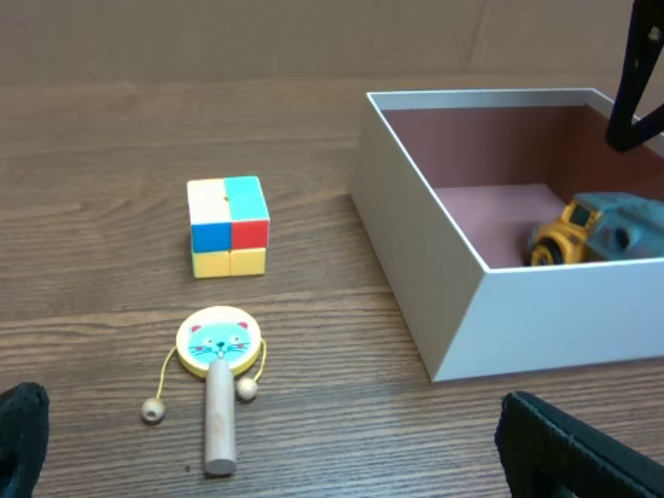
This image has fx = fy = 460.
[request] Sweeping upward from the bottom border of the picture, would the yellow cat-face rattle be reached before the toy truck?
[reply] yes
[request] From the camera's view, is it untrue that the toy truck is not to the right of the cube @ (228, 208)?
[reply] yes
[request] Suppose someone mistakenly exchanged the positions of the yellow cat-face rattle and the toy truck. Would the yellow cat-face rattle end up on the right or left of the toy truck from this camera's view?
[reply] right
